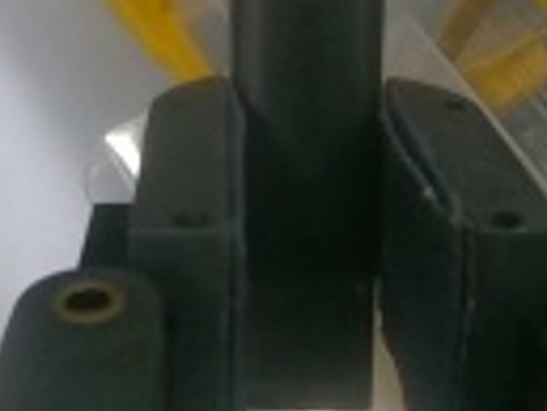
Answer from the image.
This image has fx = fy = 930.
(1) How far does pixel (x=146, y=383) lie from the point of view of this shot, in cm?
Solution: 6.3cm
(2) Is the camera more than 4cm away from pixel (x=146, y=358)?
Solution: yes
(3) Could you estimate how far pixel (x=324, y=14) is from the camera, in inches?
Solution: 3.8in
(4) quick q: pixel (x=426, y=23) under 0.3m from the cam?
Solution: yes
